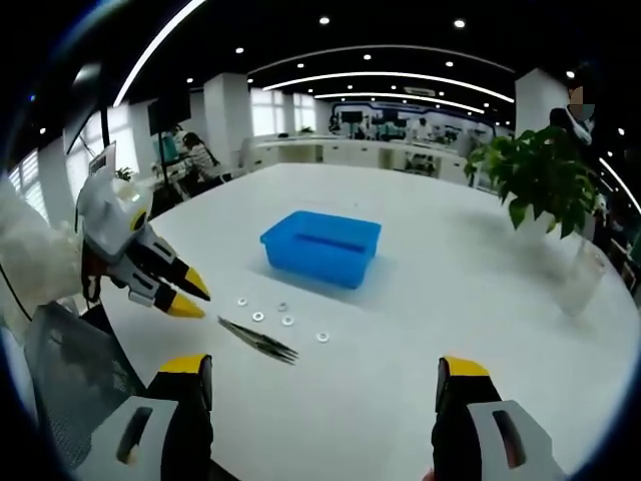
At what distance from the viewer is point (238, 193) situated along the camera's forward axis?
2.319ft

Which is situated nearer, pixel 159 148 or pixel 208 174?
pixel 159 148

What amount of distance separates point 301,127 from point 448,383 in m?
6.08

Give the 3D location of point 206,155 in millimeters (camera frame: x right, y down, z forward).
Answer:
(-1234, -1067, 1824)

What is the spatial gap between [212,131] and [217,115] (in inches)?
13.86

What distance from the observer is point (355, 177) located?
2.669ft

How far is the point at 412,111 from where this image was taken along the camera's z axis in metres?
3.98

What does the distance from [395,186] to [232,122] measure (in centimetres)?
388.8

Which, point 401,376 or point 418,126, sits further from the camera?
point 418,126

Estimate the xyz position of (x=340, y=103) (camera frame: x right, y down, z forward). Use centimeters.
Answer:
(45.0, -408.2, 459.7)

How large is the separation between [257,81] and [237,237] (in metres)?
5.41

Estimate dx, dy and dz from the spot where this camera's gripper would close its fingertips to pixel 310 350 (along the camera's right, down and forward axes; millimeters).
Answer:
(-17, 42, 93)

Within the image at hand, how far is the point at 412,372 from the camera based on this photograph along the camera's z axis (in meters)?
0.19

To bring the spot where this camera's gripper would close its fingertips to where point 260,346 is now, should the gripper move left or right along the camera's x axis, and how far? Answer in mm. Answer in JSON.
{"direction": "left", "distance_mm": 75}

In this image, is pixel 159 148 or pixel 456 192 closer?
pixel 456 192

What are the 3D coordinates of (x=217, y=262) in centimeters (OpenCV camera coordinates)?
(-19.5, 1.1, 36.0)

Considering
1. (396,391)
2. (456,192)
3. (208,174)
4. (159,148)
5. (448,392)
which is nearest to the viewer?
(448,392)

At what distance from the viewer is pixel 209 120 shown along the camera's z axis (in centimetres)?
308.0

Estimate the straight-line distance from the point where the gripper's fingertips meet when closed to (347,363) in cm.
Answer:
9.5

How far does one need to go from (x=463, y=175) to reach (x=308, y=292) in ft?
8.16

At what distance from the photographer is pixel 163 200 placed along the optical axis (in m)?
1.83

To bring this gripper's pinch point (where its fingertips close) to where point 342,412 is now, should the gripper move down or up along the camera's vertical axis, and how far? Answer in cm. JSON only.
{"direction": "down", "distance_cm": 8.3}

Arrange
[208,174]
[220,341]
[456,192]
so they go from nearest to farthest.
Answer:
[220,341] < [456,192] < [208,174]

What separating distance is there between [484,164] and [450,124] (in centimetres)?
493.0

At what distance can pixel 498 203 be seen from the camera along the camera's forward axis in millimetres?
651

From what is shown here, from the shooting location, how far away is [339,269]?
0.944ft

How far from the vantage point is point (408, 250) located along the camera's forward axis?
0.38m
